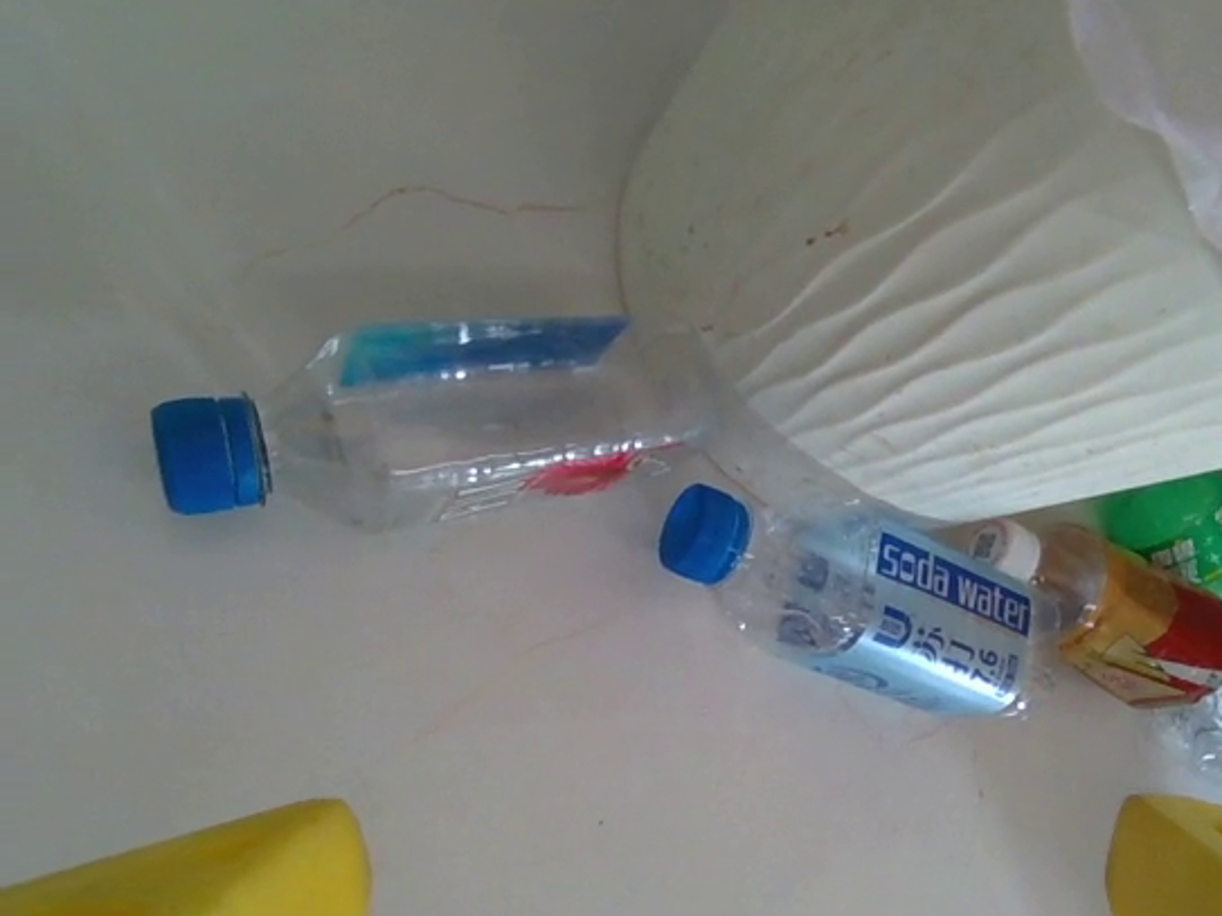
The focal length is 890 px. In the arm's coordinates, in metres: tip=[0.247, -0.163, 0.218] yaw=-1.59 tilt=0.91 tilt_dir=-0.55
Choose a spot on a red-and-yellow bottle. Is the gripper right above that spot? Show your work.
Red-and-yellow bottle: pixel (1139, 629)
Where the gripper would land: (363, 814)
Offset right in the image ≈ 0.295 m
Offset up in the image ≈ 0.069 m
Image right, in the arm's axes = (cos(yaw), sin(yaw)) = (cos(-1.59), sin(-1.59)) = (-0.019, -1.000)
Image up, in the arm's axes = (-sin(yaw), cos(yaw)) = (1.000, -0.019)
Move = offset right × image right + offset up × image up = 0.295 × (-0.019, -1.000) + 0.069 × (1.000, -0.019) = (0.063, -0.296) m
Goal = tip + move = (0.247, -0.163) + (0.063, -0.296) = (0.310, -0.459) m
Length of the move = √(0.063² + (-0.296)²) = 0.303 m
Lined up (within 0.02 m)? 0.303 ≥ 0.02, so no
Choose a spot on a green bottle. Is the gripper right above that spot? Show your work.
Green bottle: pixel (1207, 550)
Where the gripper would land: (363, 814)
Offset right in the image ≈ 0.361 m
Offset up in the image ≈ 0.112 m
Image right, in the arm's axes = (cos(yaw), sin(yaw)) = (cos(-1.59), sin(-1.59)) = (-0.019, -1.000)
Image up, in the arm's axes = (-sin(yaw), cos(yaw)) = (1.000, -0.019)
Move = offset right × image right + offset up × image up = 0.361 × (-0.019, -1.000) + 0.112 × (1.000, -0.019) = (0.105, -0.363) m
Goal = tip + move = (0.247, -0.163) + (0.105, -0.363) = (0.352, -0.526) m
Length of the move = √(0.105² + (-0.363)²) = 0.378 m
Lined up (within 0.02 m)? 0.378 ≥ 0.02, so no
